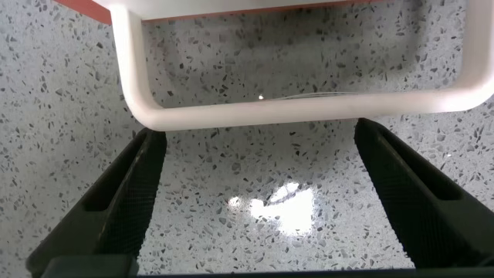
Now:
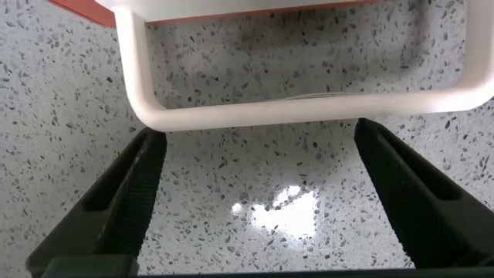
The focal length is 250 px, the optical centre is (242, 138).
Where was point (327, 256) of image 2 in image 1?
[323, 253]
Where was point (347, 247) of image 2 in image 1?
[343, 244]
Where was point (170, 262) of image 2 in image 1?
[168, 259]
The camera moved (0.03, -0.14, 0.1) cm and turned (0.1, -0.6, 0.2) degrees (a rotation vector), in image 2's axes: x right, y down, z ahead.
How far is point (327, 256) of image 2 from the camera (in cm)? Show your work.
In image 1: (323, 253)
Lens distortion: small
Corrected for the turn = (323, 253) rotated by (-0.1, 0.6, -0.2) degrees = (326, 254)
Shift in y = 254 - 256 = -2 px, too small to triangulate
Depth ≈ 15.8 cm
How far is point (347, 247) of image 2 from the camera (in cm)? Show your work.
In image 1: (343, 244)
Lens distortion: small
Corrected for the turn = (343, 244) rotated by (-0.1, 0.6, -0.2) degrees = (347, 245)
Shift in y = 245 - 247 = -2 px, too small to triangulate
Depth ≈ 15.6 cm
